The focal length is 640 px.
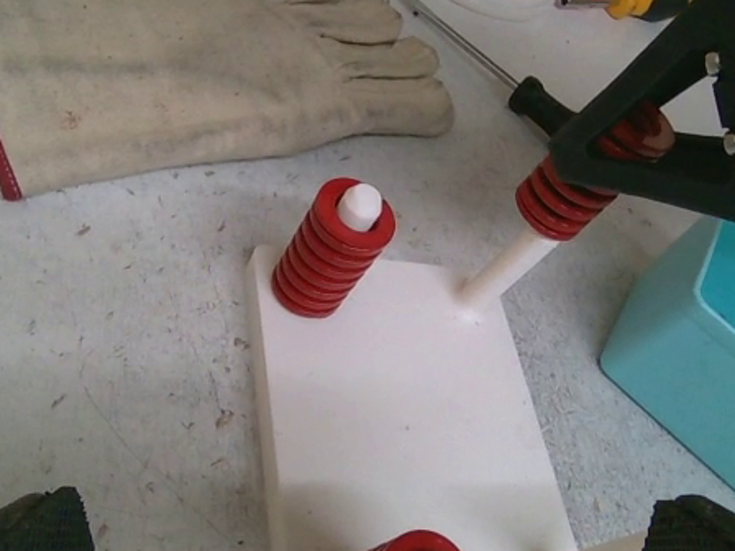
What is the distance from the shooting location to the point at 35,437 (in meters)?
0.200

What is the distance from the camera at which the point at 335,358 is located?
0.815 ft

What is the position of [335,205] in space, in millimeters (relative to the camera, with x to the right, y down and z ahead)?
(-11, -23, 218)

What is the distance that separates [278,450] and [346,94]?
0.603 feet

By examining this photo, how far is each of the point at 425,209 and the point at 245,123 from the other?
0.346 feet

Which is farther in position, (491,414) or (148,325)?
(491,414)

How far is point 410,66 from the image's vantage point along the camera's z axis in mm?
371

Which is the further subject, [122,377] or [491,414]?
[491,414]

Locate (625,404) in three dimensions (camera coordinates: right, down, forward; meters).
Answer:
(0.133, 0.066, 0.324)

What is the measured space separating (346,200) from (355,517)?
0.108m

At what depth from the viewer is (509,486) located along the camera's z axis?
0.249 meters

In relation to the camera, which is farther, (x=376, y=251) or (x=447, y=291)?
(x=447, y=291)

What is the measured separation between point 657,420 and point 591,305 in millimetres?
70

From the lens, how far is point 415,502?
22.9 centimetres

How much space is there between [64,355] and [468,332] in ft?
0.534

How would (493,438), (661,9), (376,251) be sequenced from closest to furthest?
(376,251) → (493,438) → (661,9)

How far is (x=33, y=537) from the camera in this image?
79 mm

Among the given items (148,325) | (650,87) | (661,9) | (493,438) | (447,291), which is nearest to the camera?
(650,87)

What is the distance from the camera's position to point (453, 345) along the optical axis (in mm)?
276

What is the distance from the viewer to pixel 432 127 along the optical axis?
360mm

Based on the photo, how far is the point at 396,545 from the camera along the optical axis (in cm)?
15.9

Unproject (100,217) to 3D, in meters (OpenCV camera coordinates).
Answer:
(-0.106, -0.023, 0.254)

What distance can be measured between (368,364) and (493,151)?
19.6 centimetres
